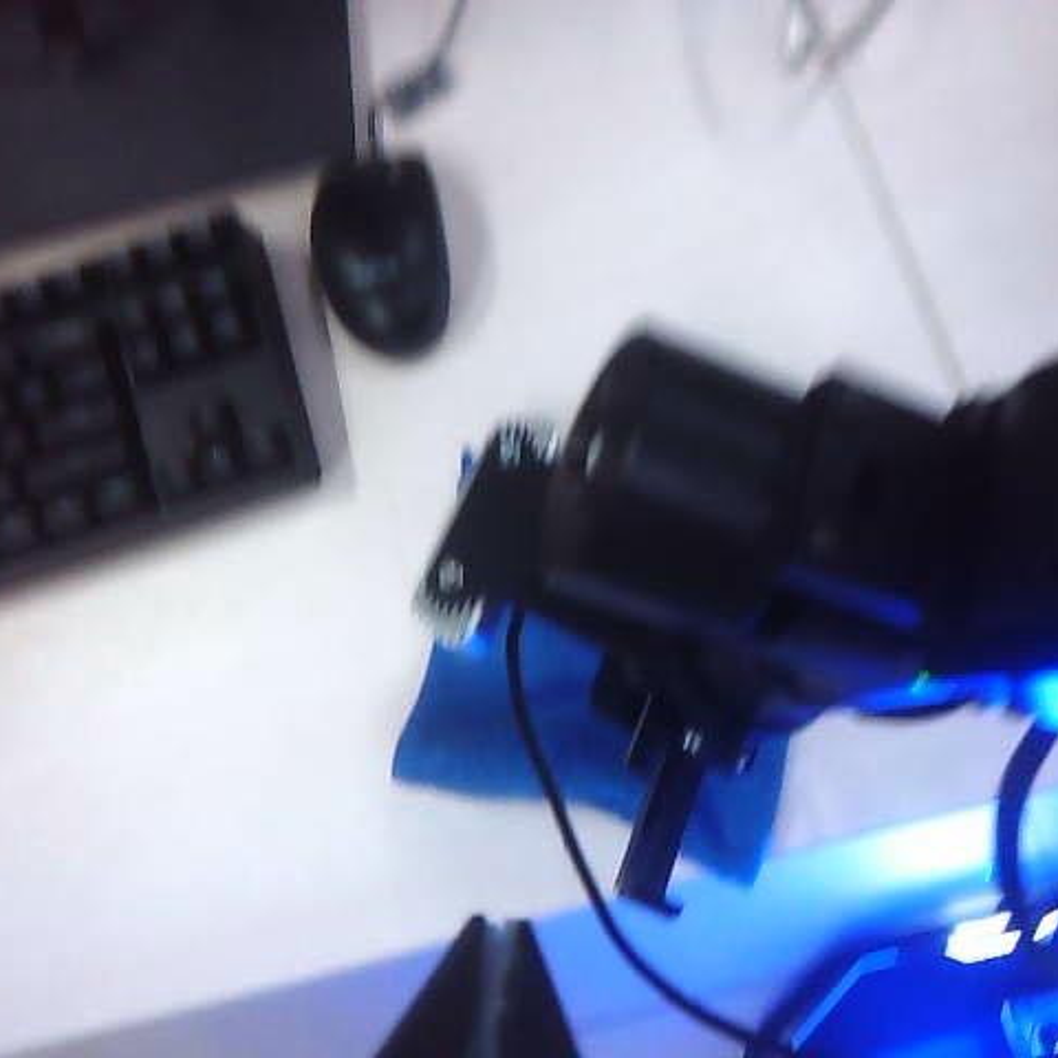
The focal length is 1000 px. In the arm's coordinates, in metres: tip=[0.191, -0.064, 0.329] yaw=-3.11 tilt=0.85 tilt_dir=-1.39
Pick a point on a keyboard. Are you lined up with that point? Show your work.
Keyboard: pixel (73, 422)
Where the gripper would land, going straight down: (702, 893)
Gap right in the picture ≈ -0.271 m
Gap up in the picture ≈ 0.191 m
Picture right, in the arm's axes = (cos(yaw), sin(yaw)) = (cos(-3.11), sin(-3.11)) = (-1.000, -0.032)
Picture up, in the arm's axes = (-sin(yaw), cos(yaw)) = (0.032, -1.000)
Move = gap right × picture right + gap up × picture up = -0.271 × (-1.000, -0.032) + 0.191 × (0.032, -1.000) = (0.277, -0.182) m
Target = tip + move = (0.191, -0.064) + (0.277, -0.182) = (0.468, -0.246) m
Distance to move = √(0.277² + (-0.182)²) = 0.331 m
Lined up (within 0.02 m)? 0.331 ≥ 0.02, so no
